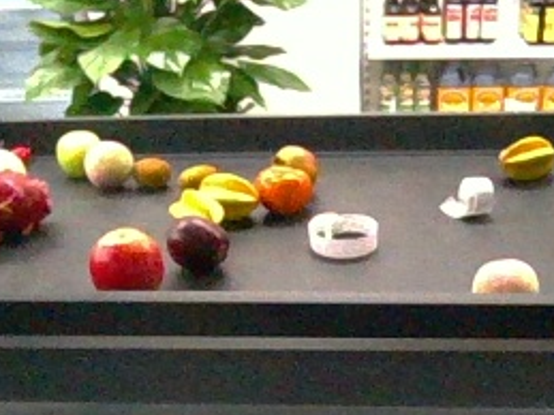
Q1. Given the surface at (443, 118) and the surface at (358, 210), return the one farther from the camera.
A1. It would be the surface at (443, 118).

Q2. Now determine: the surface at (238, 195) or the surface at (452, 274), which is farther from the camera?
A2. The surface at (238, 195) is the farther one.

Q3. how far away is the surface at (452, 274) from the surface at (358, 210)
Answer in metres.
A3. Somewhere around 0.26 meters.

